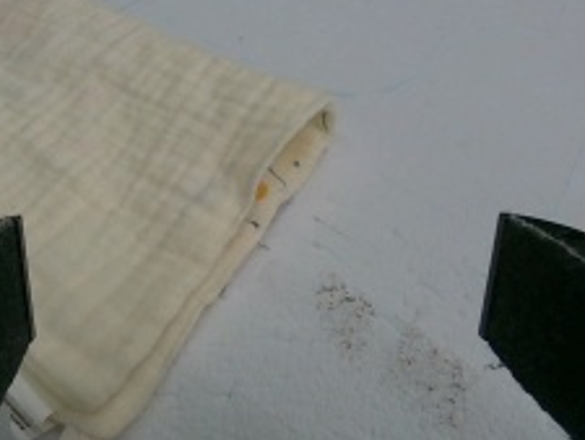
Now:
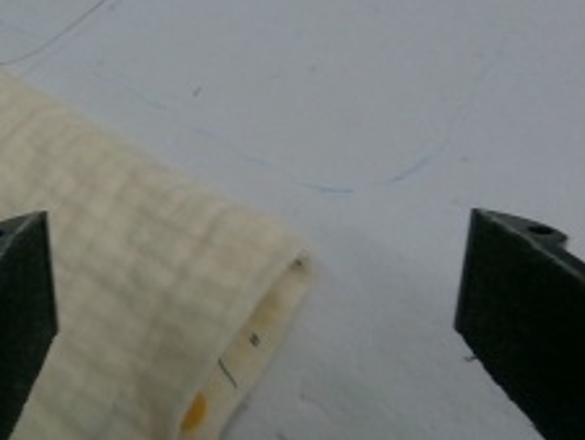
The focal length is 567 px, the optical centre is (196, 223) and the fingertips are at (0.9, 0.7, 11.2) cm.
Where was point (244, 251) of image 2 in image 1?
[295, 95]
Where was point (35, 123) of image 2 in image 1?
[138, 33]
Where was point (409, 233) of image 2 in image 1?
[397, 119]
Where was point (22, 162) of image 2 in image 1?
[131, 53]
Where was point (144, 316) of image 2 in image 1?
[228, 134]
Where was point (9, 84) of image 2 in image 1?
[117, 12]
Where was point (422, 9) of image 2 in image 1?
[396, 3]
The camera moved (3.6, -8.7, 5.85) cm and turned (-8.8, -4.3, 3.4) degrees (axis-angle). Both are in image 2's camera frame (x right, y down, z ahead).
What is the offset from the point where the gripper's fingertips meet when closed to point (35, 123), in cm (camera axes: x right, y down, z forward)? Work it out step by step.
Same point in image 1: (138, 33)
Lens distortion: small
Without the rotation = (138, 33) rotated by (8.8, 4.3, -3.4) degrees = (164, -66)
Parallax in y = -66 − 123 = -189 px
Pixels from centre = -66 − 223 = -289 px
Depth = (focal length × move down − pixels from centre × move ahead) ÷ parallax = (567 × (-8.7) − (-289) × 5.85) ÷ (-189) = (-4932.9 − (-1690.65)) ÷ (-189) = -3242.25 ÷ (-189) = 17.2 cm
Right of the camera = (x − centre x) × depth ÷ focal length = (35 − 196) × 17.2 ÷ 567 = -4.9 cm
Down from the camera = (y − centre y) × depth ÷ focal length = (123 − 223) × 17.2 ÷ 567 = -3.0 cm
From the fingertips = (right, down, depth) − fingertips = (-4.9, -3.0, 17.2) − (0.9, 0.7, 11.2) = (-5.8, -3.7, 6.0) cm
Between the fingers? no
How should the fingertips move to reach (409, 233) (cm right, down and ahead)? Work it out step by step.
Same point in image 1: (397, 119)
Lens distortion: small
Without the rotation = (397, 119) rotated by (8.8, 4.3, -3.4) degrees = (447, 7)
Parallax in y = 7 − 233 = -226 px
Pixels from centre = 7 − 223 = -216 px
Depth = (focal length × move down − pixels from centre × move ahead) ÷ parallax = (567 × (-8.7) − (-216) × 5.85) ÷ (-226) = (-4932.9 − (-1263.6)) ÷ (-226) = -3669.3 ÷ (-226) = 16.2 cm
Right of the camera = (x − centre x) × depth ÷ focal length = (409 − 196) × 16.2 ÷ 567 = 6.1 cm
Down from the camera = (y − centre y) × depth ÷ focal length = (233 − 223) × 16.2 ÷ 567 = 0.3 cm
From the fingertips = (right, down, depth) − fingertips = (6.1, 0.3, 16.2) − (0.9, 0.7, 11.2) = (5.2, -0.4, 5.0) cm
Between the fingers? no
